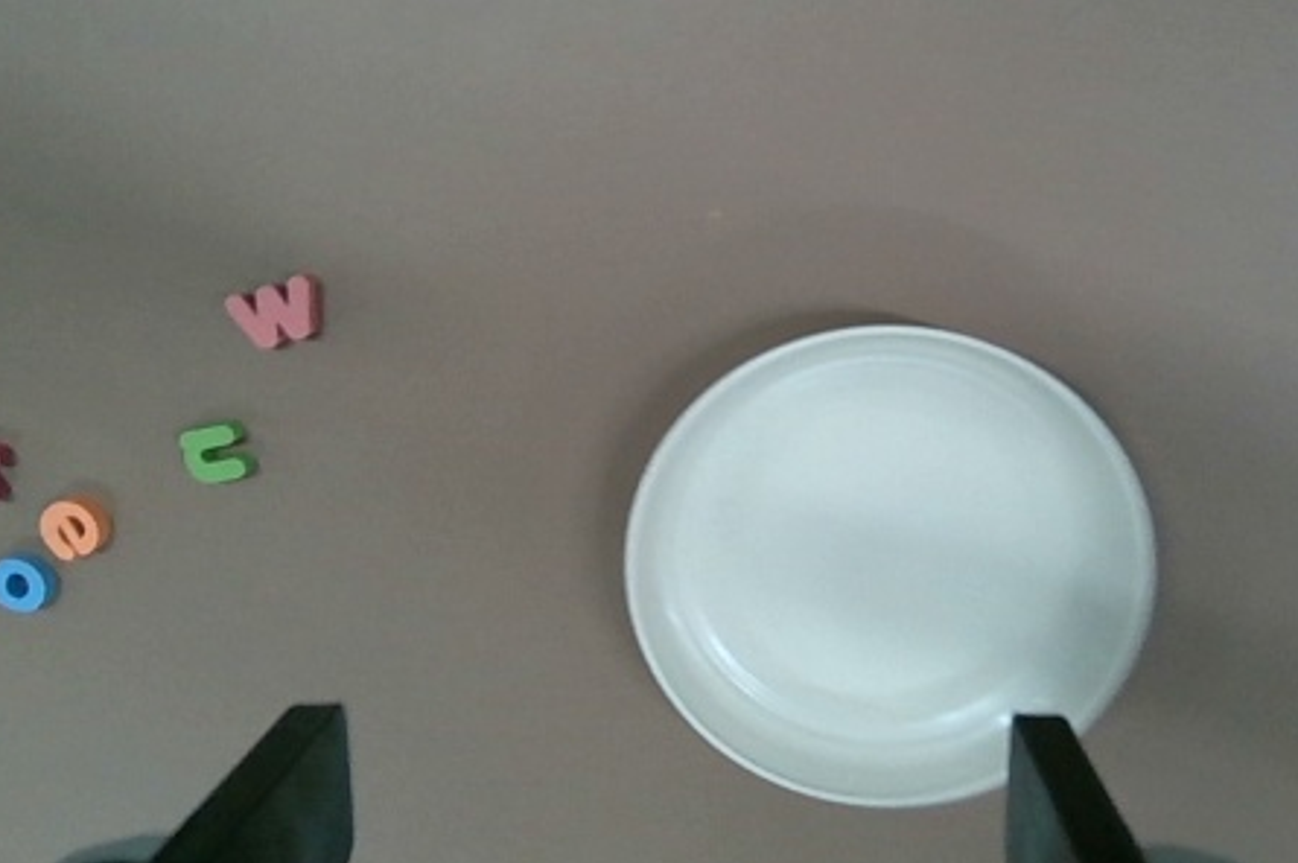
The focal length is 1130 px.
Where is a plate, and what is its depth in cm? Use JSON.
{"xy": [894, 549], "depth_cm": 44.7}
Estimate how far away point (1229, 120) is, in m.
0.408
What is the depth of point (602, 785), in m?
0.486
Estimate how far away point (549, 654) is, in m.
0.474
